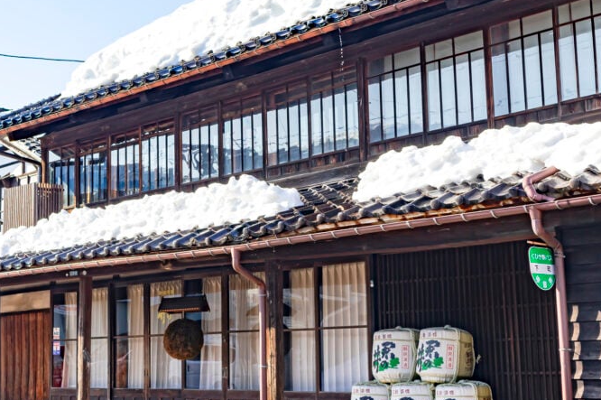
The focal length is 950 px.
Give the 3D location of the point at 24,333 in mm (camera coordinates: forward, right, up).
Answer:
(19240, -5616, -2723)

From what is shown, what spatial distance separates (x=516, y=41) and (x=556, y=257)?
12.4ft

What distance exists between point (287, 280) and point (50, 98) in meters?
8.51

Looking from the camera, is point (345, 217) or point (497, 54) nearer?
point (345, 217)

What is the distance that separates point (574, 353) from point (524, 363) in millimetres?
2224

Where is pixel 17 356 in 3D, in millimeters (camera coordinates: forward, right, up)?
(19402, -5810, -3208)

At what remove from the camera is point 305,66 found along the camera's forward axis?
14.4 metres

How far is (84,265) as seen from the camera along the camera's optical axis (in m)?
13.4

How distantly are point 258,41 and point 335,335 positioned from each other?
4377 millimetres

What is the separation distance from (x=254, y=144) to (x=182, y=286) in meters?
2.79

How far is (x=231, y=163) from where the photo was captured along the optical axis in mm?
15462

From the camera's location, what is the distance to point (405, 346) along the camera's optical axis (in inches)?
491

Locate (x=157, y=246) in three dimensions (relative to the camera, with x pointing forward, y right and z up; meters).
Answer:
(12.25, -1.85, -0.61)

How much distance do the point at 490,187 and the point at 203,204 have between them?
19.3ft

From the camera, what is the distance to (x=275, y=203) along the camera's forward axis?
492 inches

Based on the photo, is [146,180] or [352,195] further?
[146,180]

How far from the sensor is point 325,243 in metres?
11.0

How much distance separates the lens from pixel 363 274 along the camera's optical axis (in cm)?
1348

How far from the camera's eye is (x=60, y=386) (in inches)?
710

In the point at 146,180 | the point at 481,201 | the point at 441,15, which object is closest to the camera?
the point at 481,201

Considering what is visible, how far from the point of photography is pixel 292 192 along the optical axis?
1297 cm

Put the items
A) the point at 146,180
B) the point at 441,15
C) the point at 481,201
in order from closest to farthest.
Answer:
1. the point at 481,201
2. the point at 441,15
3. the point at 146,180
